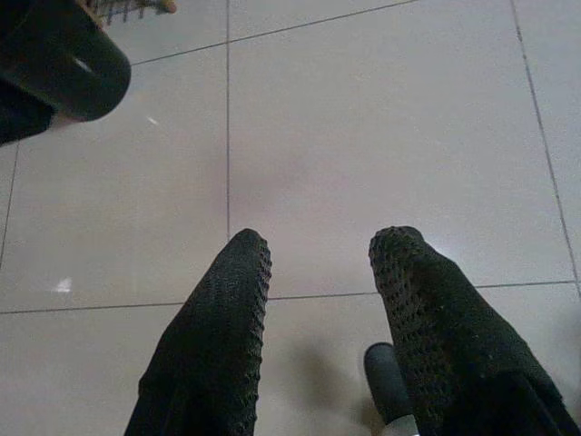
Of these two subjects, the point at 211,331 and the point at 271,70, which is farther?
the point at 271,70

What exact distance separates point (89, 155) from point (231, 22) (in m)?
0.45

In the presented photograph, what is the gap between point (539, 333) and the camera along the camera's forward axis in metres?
0.55

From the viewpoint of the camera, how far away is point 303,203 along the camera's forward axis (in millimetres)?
693

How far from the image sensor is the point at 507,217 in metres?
0.59

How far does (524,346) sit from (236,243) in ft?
0.22

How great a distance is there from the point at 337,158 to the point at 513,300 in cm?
37.3

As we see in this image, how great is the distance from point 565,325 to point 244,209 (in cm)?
55.5

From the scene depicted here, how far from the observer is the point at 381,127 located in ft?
2.24

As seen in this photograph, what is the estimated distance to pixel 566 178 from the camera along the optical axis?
585 millimetres

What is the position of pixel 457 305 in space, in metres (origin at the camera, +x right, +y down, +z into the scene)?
(0.029, 0.016, 0.065)

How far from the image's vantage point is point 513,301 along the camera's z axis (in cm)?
56.7

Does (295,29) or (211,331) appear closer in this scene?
(211,331)

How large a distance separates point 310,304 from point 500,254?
0.32 m

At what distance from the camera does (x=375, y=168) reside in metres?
0.67

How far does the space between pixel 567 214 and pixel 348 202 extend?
1.127 ft

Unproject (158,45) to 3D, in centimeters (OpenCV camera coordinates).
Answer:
(-32.1, -40.7, 88.3)

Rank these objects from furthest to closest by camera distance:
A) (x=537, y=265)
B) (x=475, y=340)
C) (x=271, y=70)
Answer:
(x=271, y=70) → (x=537, y=265) → (x=475, y=340)

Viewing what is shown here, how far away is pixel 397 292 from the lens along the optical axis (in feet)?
0.28

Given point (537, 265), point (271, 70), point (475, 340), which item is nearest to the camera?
point (475, 340)

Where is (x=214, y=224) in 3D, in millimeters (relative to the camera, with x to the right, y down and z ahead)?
(-154, 17, 732)

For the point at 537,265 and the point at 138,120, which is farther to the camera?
the point at 138,120

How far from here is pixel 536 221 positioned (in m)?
0.58
